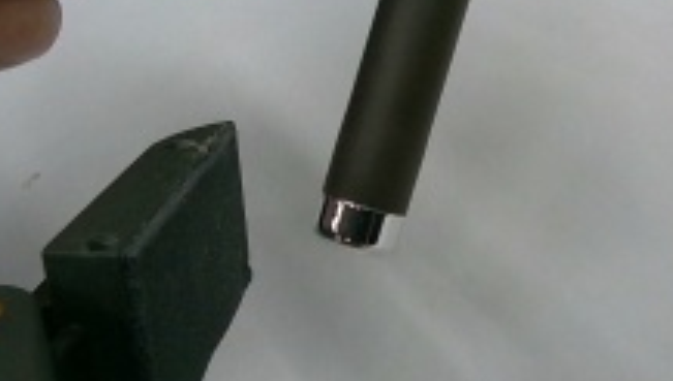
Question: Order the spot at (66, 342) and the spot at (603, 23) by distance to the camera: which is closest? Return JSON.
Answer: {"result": "spot at (66, 342)"}

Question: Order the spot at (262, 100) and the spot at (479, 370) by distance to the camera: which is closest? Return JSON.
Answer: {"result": "spot at (479, 370)"}

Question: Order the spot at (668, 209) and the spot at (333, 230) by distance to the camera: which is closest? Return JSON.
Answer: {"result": "spot at (333, 230)"}

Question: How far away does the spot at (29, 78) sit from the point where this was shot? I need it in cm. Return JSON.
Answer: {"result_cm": 31.9}

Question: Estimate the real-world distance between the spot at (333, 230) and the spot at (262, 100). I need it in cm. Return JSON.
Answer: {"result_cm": 15.0}

